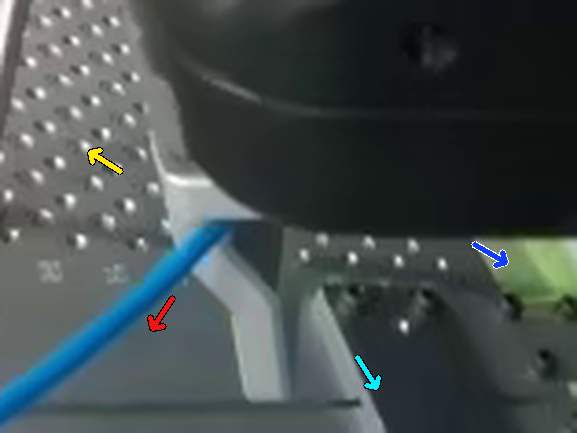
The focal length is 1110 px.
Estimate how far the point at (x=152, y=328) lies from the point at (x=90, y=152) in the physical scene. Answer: I get 8.7cm.
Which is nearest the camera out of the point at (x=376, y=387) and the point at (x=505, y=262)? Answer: The point at (x=376, y=387) is closer.
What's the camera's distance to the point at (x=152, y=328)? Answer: About 34.8cm.
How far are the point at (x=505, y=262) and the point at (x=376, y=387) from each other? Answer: Roughly 11.6cm.
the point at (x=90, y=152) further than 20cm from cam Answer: yes
